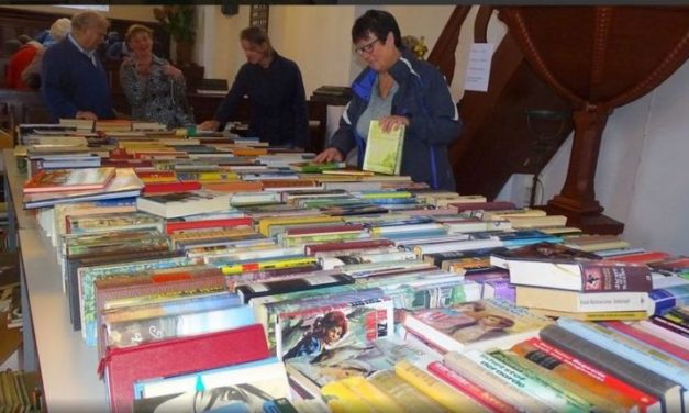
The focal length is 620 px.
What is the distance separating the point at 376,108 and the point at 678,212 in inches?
71.1

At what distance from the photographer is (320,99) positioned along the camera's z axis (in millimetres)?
5297

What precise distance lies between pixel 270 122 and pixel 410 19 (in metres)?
1.66

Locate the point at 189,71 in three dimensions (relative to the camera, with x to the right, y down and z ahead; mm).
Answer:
(-2100, -1824, 8383)

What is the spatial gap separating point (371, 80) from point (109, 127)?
4.96 feet

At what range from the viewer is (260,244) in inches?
55.3

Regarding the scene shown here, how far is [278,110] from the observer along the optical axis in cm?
413

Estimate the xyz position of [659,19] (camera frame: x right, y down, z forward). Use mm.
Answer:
(1343, -798, 2635)

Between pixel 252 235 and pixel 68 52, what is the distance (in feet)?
9.52

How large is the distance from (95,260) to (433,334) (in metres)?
0.68

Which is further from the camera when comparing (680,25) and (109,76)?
(109,76)

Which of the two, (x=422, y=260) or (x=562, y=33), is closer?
(x=422, y=260)

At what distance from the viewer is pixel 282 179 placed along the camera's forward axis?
2.12 m

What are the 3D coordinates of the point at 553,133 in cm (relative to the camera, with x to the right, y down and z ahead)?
(129, -45, 382)

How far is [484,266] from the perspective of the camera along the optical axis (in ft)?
4.32

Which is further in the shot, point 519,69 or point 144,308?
point 519,69

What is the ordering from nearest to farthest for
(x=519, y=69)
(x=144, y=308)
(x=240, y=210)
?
(x=144, y=308), (x=240, y=210), (x=519, y=69)

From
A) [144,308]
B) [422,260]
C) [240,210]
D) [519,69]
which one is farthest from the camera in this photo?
[519,69]

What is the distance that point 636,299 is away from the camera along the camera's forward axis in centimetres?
114

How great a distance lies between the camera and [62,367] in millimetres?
1039

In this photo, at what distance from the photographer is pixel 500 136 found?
12.9ft

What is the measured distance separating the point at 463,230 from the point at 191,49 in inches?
328

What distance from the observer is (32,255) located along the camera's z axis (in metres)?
1.65
